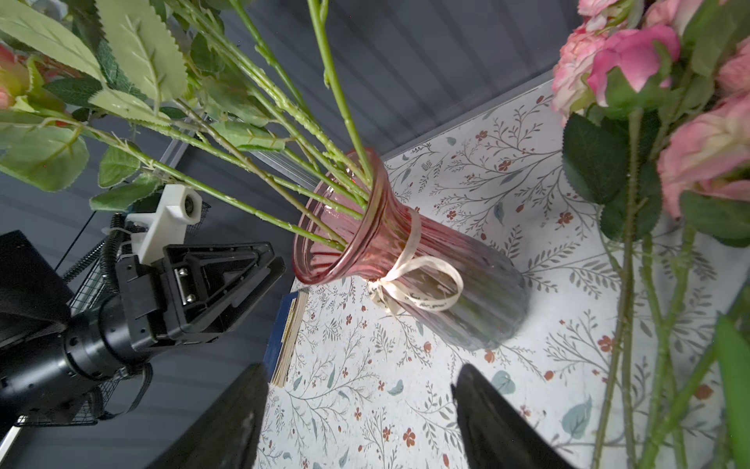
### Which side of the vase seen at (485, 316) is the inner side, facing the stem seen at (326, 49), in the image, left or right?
left

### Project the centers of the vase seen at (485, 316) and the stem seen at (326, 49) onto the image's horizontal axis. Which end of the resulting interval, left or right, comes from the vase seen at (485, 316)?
right

